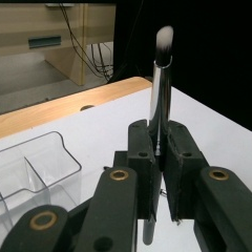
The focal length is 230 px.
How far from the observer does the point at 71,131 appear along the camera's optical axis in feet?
1.442

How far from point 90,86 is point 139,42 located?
22.26 inches

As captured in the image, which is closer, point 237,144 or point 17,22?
point 237,144

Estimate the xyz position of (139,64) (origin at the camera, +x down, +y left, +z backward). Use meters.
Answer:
(-0.439, -0.095, -1.623)

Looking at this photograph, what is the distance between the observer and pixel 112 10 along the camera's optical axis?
168.9 cm

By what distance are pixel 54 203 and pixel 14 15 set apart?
52.42 inches

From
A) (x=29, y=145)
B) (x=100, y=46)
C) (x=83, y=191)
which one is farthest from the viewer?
(x=100, y=46)

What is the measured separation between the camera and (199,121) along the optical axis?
0.531m

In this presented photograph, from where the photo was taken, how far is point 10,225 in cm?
23.0

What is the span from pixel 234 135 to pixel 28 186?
1.406 feet

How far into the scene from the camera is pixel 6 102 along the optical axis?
5.025 ft

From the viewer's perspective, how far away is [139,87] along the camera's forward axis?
66.4 centimetres

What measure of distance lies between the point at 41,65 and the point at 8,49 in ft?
2.252

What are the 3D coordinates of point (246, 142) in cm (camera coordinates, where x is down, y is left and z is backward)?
(3.6, -26.4, -49.0)

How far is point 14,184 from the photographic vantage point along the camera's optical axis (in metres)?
0.269

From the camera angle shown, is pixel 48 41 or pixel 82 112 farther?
pixel 48 41

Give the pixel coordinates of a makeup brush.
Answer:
(161, 79)

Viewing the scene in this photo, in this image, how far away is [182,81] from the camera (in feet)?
4.675
